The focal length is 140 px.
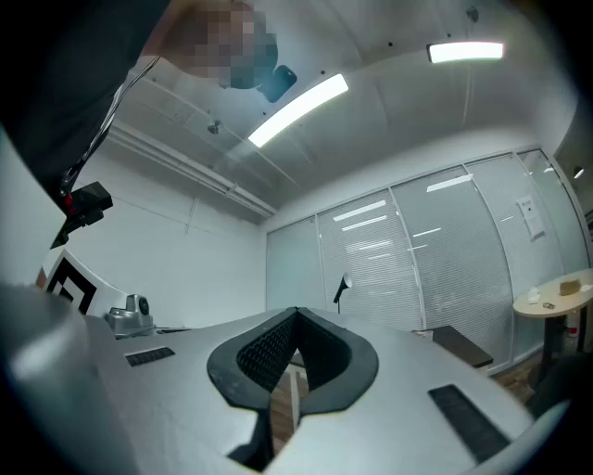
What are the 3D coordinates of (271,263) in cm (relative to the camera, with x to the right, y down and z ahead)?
(-43.3, 42.2, 227.2)

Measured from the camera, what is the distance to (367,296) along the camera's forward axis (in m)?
1.333

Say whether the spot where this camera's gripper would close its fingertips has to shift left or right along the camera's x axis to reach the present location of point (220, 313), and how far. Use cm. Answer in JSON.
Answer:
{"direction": "left", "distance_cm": 102.9}

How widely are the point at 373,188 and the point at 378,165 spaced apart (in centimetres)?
39.6

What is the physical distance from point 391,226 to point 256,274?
209.5 cm

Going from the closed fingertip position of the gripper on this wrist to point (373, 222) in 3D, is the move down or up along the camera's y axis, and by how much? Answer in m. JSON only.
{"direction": "up", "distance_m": 0.234}

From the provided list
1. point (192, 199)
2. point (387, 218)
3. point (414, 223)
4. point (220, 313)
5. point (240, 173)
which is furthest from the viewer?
point (240, 173)

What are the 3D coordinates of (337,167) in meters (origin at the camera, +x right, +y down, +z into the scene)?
(0.643, -1.113, 2.037)

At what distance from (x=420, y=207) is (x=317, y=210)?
1.322 metres

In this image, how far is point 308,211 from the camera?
83.67 inches

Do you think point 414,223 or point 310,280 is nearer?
point 414,223

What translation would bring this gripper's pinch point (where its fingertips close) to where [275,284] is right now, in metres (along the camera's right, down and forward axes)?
(-0.326, 0.671, 1.984)

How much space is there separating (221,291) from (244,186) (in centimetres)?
190.7

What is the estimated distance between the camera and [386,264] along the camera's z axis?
1312 mm

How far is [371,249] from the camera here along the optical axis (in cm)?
145.6

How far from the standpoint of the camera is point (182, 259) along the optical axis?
149.8cm

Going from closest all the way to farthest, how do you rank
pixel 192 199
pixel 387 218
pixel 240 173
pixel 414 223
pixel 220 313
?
pixel 414 223 → pixel 387 218 → pixel 220 313 → pixel 192 199 → pixel 240 173

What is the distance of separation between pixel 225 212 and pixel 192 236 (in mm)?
723

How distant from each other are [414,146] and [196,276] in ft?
11.247

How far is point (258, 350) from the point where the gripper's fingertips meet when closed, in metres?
0.046

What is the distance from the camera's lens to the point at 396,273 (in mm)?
1232

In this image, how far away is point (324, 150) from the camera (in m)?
2.285

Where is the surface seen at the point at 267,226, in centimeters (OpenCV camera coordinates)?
(-55.9, -20.2, 257.8)

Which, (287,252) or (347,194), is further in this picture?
(287,252)

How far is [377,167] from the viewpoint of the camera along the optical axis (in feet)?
5.403

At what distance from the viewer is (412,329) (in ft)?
3.118

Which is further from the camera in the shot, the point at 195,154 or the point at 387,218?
the point at 195,154
